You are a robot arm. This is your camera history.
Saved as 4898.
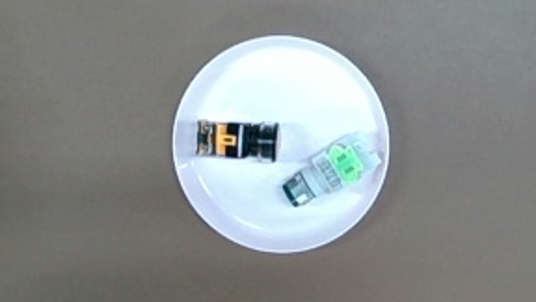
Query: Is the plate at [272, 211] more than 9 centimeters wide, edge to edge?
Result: yep
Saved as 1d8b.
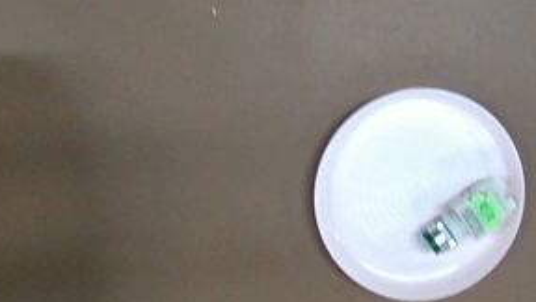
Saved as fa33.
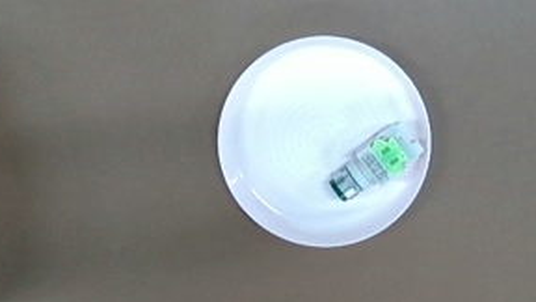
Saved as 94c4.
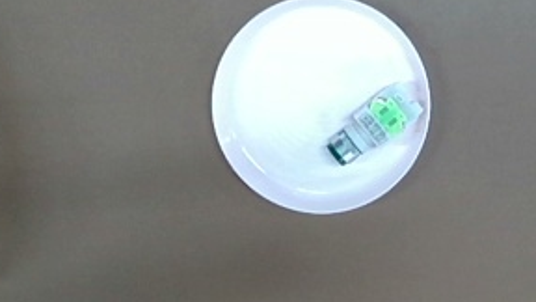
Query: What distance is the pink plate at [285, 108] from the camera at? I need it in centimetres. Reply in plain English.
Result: 62.2 centimeters.
